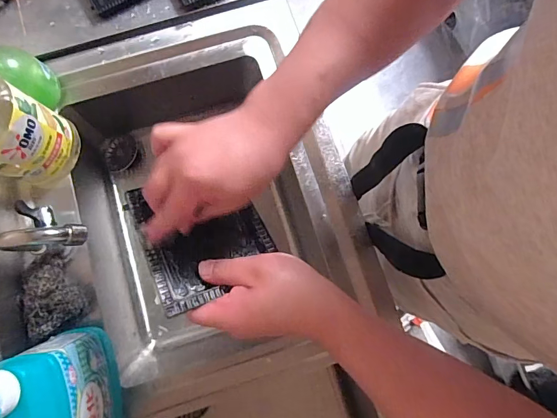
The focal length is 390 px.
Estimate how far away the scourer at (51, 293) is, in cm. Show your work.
Endpoints: (37, 257), (70, 329)
Actual span ≈ 10.2 cm
Span in pixels = sqrt((70 - 37)^2 + (329 - 257)^2) = 79 px
Distance = focal length * actual span / span in pixels = 390 * 10.2 / 79 = 50.4 cm
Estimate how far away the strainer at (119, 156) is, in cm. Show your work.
Endpoints: (102, 153), (142, 153)
Actual span ≈ 7.9 cm
Span in pixels = 142 - 102 = 40 px
Distance = focal length * actual span / span in pixels = 390 * 7.9 / 40 = 77.0 cm
